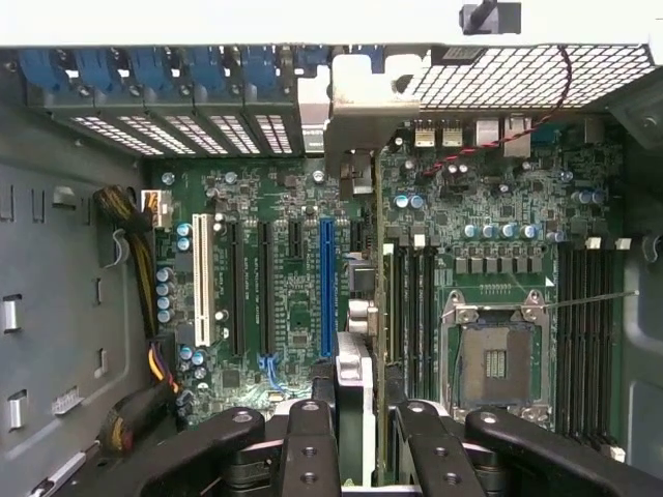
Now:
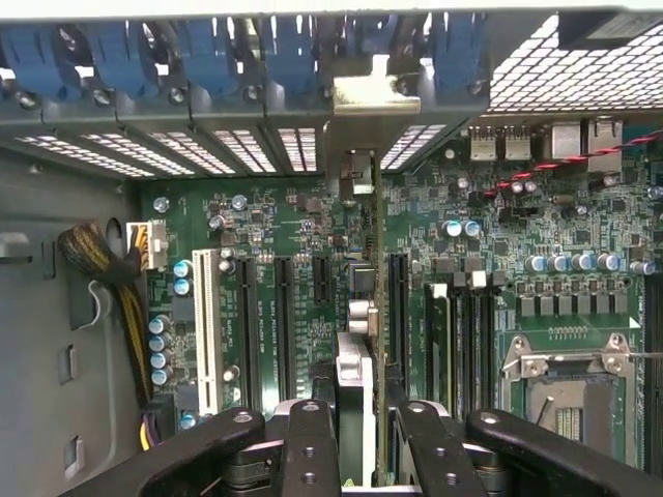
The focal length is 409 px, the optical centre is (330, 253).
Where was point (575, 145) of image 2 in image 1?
[494, 136]
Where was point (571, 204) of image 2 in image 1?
[498, 184]
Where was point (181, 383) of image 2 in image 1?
[181, 323]
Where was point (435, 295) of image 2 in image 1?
[384, 253]
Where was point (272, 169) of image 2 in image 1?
[257, 150]
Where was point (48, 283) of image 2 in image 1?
[84, 228]
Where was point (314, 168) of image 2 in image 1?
[289, 150]
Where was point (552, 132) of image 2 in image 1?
[476, 125]
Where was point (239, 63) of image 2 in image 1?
[227, 69]
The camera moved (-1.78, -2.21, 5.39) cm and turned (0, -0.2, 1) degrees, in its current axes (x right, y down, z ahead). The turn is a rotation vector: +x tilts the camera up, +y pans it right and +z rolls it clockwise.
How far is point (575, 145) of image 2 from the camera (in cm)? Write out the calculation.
Same point in image 1: (494, 136)
Lens distortion: small
With the camera's turn undone = (494, 136) rotated by (0, 0.2, -1) degrees = (494, 133)
Parallax in x = 494 - 575 = -81 px
Pixels from centre = 494 - 330 = 164 px
Depth = (focal length * move right - pixels from centre * move ahead) / parallax = (409 * (-1.78) - 164 * 5.39) / (-81) = (-728.02 - 883.96) / (-81) = -1611.98 / (-81) = 19.9 cm
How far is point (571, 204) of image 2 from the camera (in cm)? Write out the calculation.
Same point in image 1: (498, 184)
Lens distortion: small
With the camera's turn undone = (498, 184) rotated by (0, 0.2, -1) degrees = (498, 181)
Parallax in x = 498 - 571 = -73 px
Pixels from centre = 498 - 330 = 168 px
Depth = (focal length * move right - pixels from centre * move ahead) / parallax = (409 * (-1.78) - 168 * 5.39) / (-73) = (-728.02 - 905.52) / (-73) = -1633.54 / (-73) = 22.4 cm
